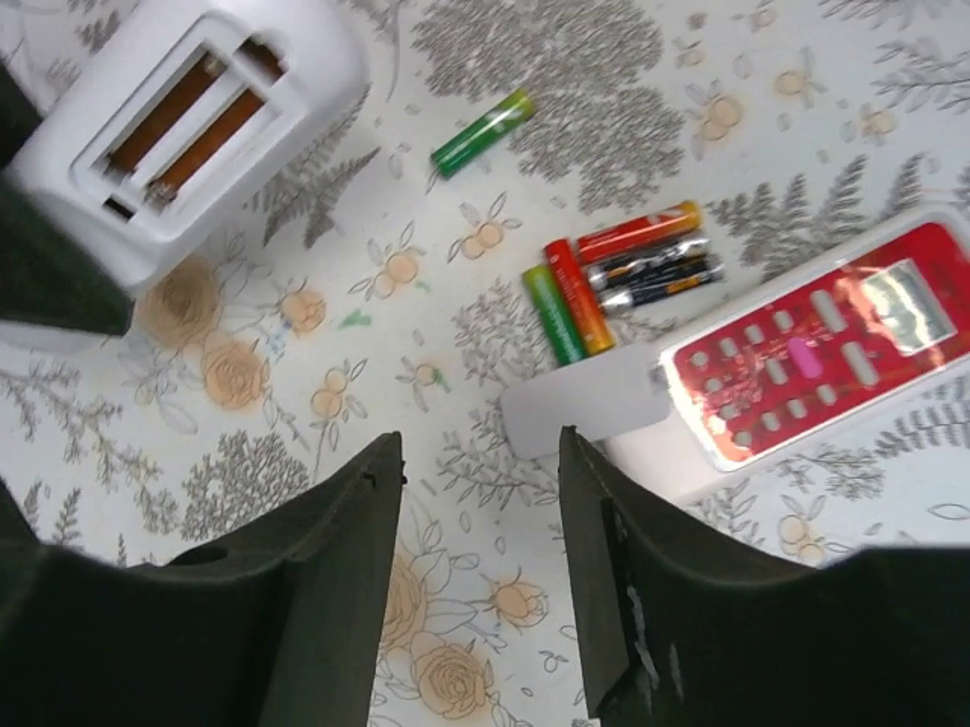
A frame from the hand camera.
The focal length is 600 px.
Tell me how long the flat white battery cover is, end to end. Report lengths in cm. Roughly 6.0 cm
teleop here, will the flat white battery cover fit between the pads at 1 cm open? No
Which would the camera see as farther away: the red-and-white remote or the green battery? The green battery
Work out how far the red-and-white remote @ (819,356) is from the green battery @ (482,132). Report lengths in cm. Roughly 14.0 cm
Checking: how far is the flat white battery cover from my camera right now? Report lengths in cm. Roughly 20.4 cm
